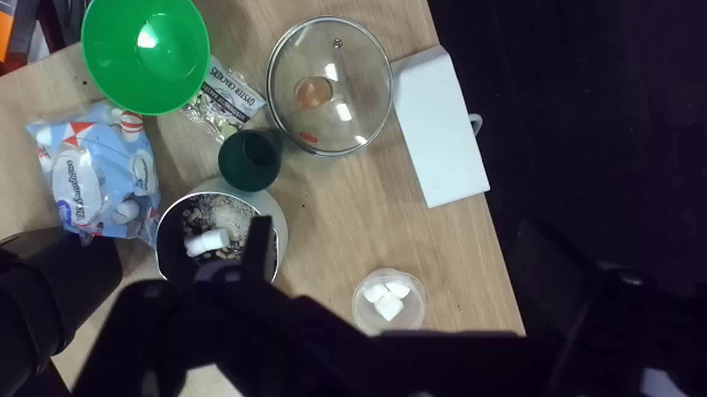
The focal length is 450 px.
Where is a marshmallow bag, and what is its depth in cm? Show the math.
Location: (99, 170)
Edges: (80, 111), (120, 238)
Apparent size = sqrt((120 - 80)^2 + (238 - 111)^2) = 133 px
Real size ≈ 17.6 cm
Depth = focal length * real size / apparent size = 450 * 17.6 / 133 = 59.5 cm
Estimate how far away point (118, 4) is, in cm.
53.5
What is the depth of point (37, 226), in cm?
68.0
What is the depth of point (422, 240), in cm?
63.3
